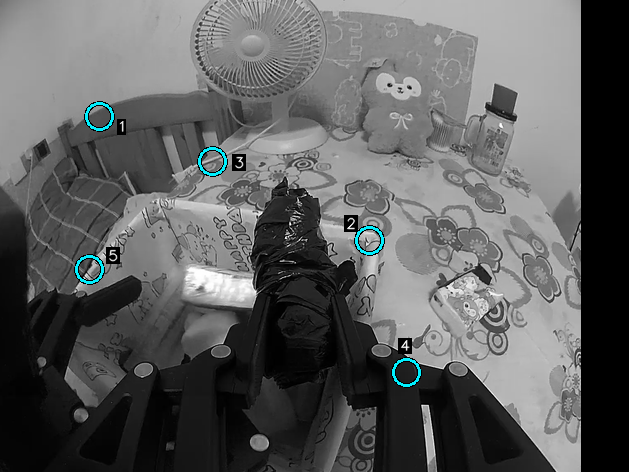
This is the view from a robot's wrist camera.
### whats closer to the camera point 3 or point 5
Point 5.

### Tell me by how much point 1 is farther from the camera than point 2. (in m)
0.499 m.

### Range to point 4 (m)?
0.063 m.

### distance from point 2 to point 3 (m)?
0.395 m.

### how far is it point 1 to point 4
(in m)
1.046 m.

